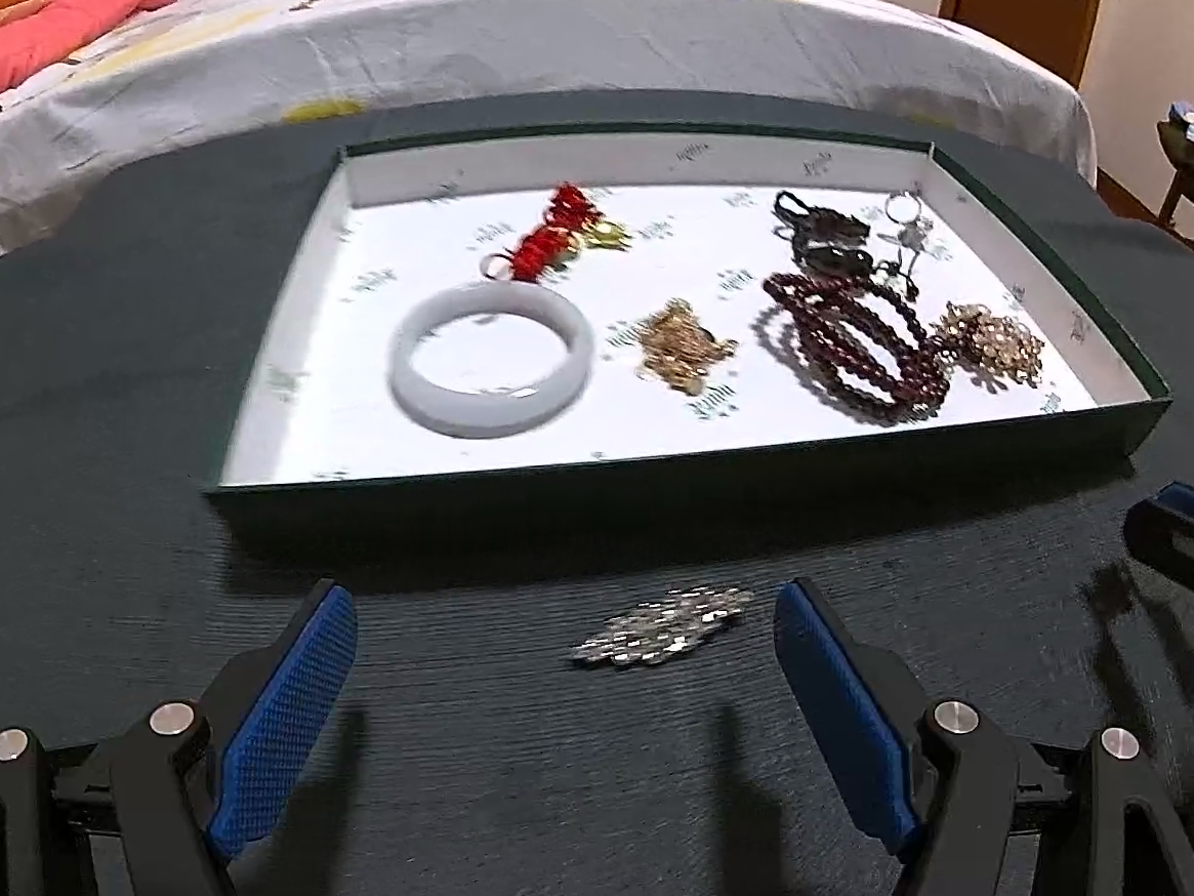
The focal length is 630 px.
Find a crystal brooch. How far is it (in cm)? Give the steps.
Pixel: (662, 630)
Edge pixels: (575, 665), (749, 592)
Size in pixels = √((749 - 575)² + (665 - 592)²) = 189 px
Physical size ≈ 4.6 cm
Distance = focal length · physical size / size in pixels = 630 · 4.6 / 189 = 15.3 cm
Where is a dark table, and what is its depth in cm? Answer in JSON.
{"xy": [55, 543], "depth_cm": 16.1}
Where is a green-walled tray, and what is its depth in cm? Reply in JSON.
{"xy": [1060, 436], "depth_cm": 15.9}
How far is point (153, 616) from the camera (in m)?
0.147
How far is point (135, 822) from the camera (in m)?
0.049
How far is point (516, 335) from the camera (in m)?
0.225
